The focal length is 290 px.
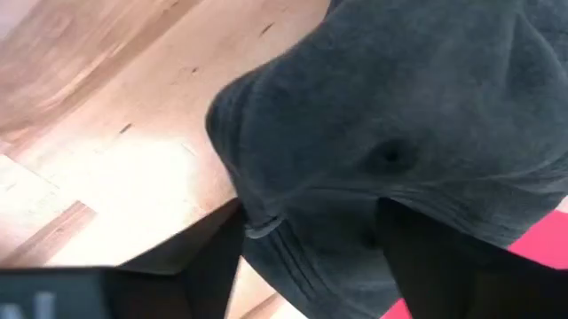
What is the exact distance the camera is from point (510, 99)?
0.401ft

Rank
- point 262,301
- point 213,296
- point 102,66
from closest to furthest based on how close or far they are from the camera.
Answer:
point 213,296 → point 102,66 → point 262,301

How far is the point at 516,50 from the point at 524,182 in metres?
0.061

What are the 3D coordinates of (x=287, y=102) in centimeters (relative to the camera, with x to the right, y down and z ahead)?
(0.0, -2.2, 10.8)

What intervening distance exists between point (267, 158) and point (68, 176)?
0.334ft

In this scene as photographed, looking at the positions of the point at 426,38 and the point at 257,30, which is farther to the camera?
the point at 257,30

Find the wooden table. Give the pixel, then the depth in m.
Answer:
[116,168], 0.143 m

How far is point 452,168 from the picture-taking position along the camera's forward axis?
12.2 centimetres

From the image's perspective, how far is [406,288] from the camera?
0.282 ft

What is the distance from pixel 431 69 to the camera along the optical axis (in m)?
0.111

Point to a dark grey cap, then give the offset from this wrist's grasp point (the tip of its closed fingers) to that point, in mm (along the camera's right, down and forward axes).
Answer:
[399,151], offset (36, -24, 8)

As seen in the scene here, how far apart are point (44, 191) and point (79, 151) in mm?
27

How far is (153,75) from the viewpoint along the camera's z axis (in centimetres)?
13.1

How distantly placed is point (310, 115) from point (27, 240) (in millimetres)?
155

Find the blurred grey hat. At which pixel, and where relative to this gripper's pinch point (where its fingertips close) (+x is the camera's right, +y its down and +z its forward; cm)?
[399,133], offset (3.6, -3.1, 0.6)

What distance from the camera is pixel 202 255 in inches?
2.60

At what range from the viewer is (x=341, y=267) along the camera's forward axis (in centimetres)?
13.5

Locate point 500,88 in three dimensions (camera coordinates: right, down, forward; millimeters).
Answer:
(91, -31, 120)

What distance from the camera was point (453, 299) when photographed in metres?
0.066
